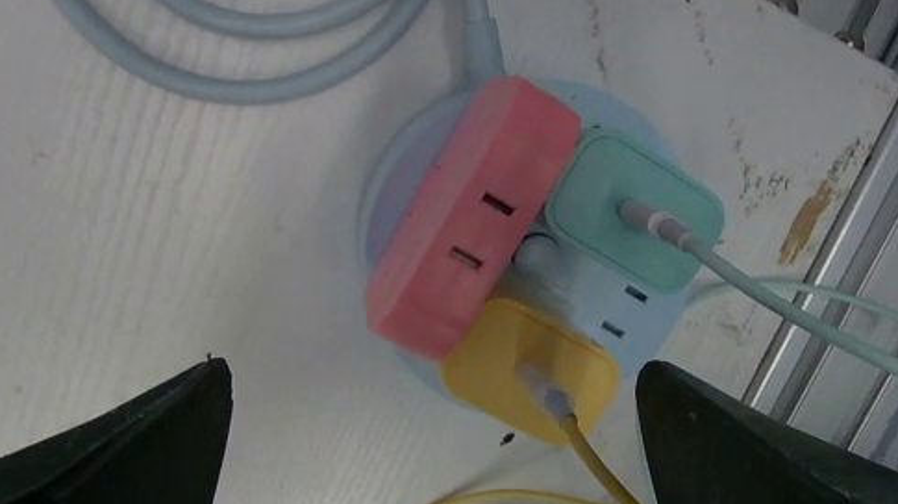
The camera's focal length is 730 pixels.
> To centre the pale-blue round socket hub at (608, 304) by extending the frame, which side should I extend, right or left?
right
> If a perception system reported the pale-blue round socket hub's side relative to the gripper in the camera view without error, which side would it report, left or right?
right
